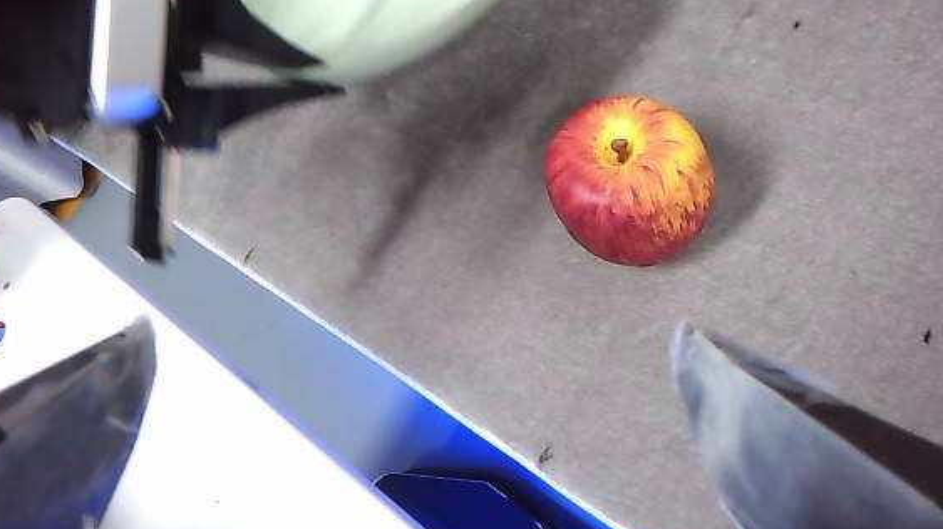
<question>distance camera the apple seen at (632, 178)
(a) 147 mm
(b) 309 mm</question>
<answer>(b) 309 mm</answer>
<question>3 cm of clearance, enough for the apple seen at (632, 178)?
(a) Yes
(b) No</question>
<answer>(b) No</answer>
